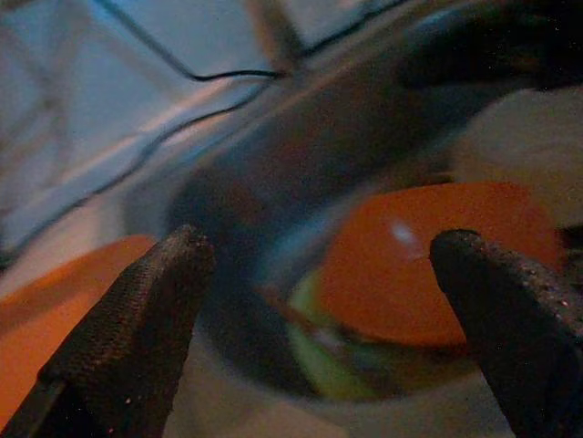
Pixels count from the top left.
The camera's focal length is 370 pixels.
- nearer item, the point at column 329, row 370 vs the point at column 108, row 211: The point at column 329, row 370.
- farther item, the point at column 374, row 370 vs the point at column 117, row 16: The point at column 117, row 16.
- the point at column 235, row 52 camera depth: 18 inches.
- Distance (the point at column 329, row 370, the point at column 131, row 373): 11 inches.
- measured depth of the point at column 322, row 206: 18 inches.
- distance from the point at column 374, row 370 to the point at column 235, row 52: 16 inches.
